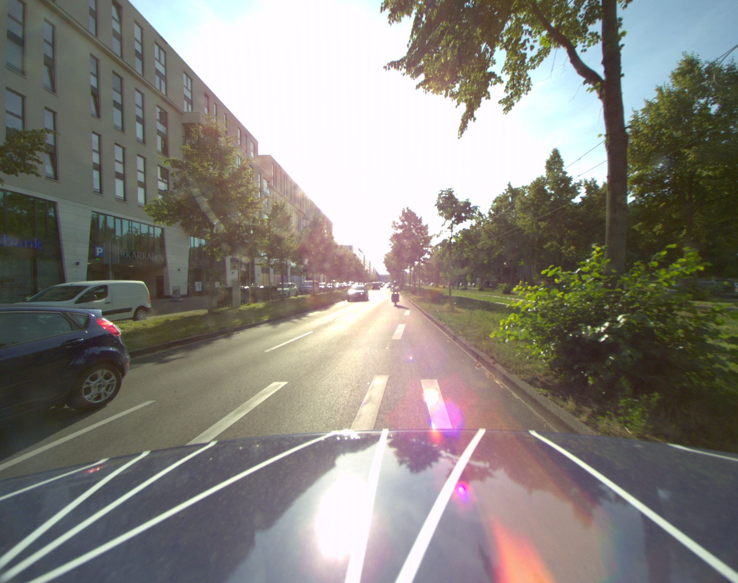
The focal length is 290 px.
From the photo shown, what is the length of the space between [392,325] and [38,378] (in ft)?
30.7

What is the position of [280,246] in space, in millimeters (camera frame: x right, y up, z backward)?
(-6875, 3610, -23208)

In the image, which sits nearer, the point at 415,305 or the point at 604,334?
the point at 604,334

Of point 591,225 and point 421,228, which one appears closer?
point 591,225

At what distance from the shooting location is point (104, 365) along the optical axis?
4.16m

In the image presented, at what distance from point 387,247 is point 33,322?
103 ft

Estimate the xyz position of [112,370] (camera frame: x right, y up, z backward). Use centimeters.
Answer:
(-351, -109, -420)

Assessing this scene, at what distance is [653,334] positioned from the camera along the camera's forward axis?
10.2ft

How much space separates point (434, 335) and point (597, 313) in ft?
18.2

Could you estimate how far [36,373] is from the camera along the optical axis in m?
3.43

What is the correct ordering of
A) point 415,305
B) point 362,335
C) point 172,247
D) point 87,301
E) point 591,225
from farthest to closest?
point 172,247
point 591,225
point 415,305
point 87,301
point 362,335

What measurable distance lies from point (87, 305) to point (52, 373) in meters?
9.02

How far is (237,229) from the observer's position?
48.9 ft

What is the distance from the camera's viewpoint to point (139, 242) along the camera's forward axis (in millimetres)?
26518

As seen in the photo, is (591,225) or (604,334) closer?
(604,334)

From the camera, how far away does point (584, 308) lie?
367 cm

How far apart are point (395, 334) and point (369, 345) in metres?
1.73

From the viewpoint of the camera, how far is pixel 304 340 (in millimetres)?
9179

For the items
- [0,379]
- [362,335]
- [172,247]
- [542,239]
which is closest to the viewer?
[0,379]

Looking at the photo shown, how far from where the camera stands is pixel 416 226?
31.8 m

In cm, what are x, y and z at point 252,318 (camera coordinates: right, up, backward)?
(-571, -131, -1466)

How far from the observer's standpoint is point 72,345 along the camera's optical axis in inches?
153

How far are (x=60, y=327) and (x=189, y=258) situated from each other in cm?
3325
